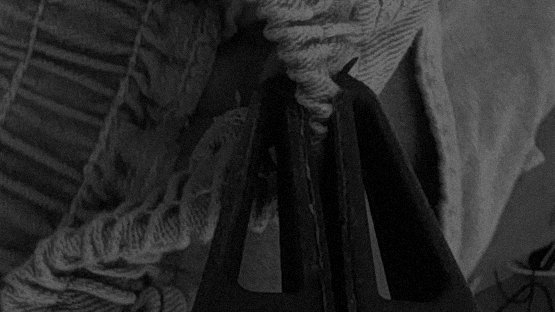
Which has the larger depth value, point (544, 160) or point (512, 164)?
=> point (544, 160)
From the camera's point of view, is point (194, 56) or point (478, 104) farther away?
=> point (478, 104)
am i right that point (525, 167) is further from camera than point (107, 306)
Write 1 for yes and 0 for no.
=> 1
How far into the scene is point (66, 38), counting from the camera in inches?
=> 5.7 in
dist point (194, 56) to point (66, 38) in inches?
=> 1.1 in
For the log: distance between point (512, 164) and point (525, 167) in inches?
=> 1.9 in
